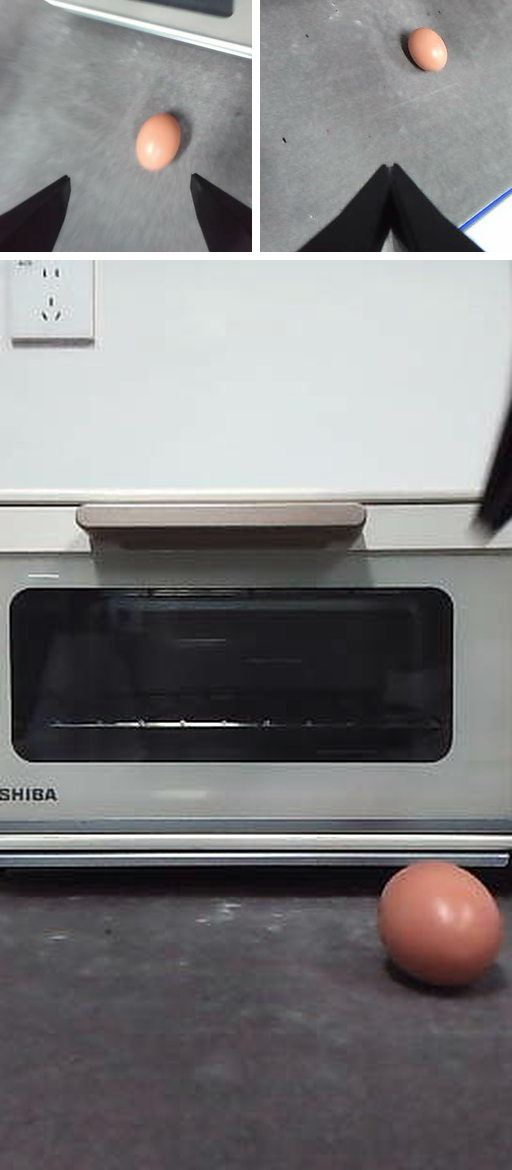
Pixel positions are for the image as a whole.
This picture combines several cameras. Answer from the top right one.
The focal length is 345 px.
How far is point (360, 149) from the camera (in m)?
0.35
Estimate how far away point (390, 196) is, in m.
0.10
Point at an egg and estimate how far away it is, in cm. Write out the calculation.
Location: (428, 49)
Edge pixels: (427, 28), (427, 71)
Size in the image = 71 - 28 = 43 px
Physical size ≈ 5.5 cm
Distance = focal length × physical size / size in the image = 345 × 5.5 / 43 = 44.1 cm
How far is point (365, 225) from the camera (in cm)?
8.1
